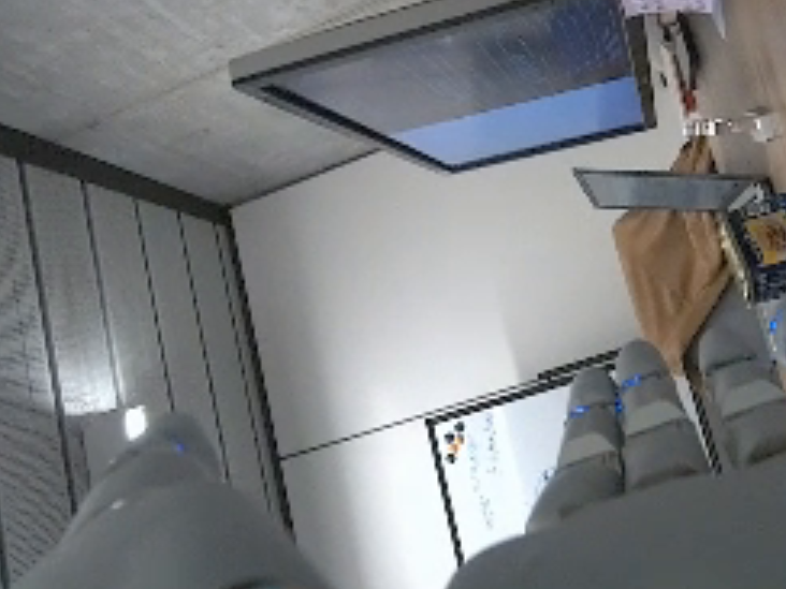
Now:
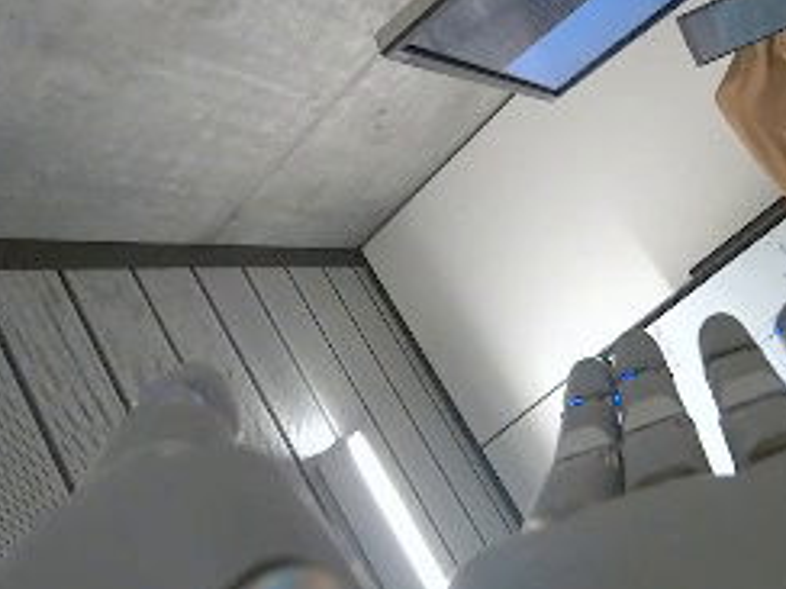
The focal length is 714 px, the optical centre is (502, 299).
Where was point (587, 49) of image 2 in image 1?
[490, 146]
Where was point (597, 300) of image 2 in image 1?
[448, 360]
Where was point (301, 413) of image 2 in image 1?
[86, 364]
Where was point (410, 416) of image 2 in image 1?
[214, 406]
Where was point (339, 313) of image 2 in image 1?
[177, 270]
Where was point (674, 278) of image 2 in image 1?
[525, 373]
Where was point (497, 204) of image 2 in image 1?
[382, 226]
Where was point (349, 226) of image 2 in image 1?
[223, 183]
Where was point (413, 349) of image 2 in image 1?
[246, 334]
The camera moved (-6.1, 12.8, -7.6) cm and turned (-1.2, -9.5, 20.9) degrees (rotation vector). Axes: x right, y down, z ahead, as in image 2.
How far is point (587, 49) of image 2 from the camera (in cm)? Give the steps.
In image 1: (490, 146)
Lens distortion: small, but non-square pixels can throw off triangulation
Estimated depth: about 121.9 cm
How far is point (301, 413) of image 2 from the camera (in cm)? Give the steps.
In image 1: (86, 364)
Lens distortion: small, but non-square pixels can throw off triangulation
Estimated depth: about 207.2 cm
